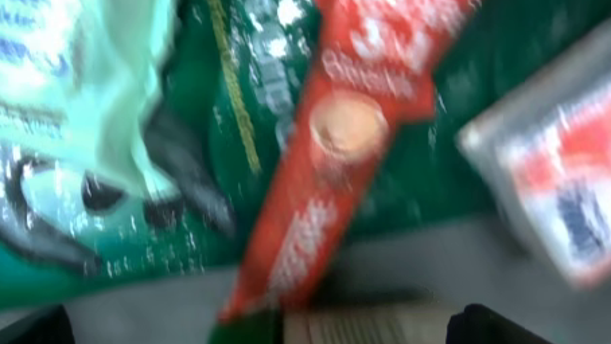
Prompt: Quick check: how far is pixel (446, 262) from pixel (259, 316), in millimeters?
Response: approx. 74 mm

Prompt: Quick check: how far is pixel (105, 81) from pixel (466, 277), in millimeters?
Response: approx. 144 mm

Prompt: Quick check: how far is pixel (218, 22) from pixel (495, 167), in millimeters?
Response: approx. 90 mm

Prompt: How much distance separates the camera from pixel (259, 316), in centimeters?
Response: approx. 14.8 cm

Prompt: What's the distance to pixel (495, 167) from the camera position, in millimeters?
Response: approx. 130 mm

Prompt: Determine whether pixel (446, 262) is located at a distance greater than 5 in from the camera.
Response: yes

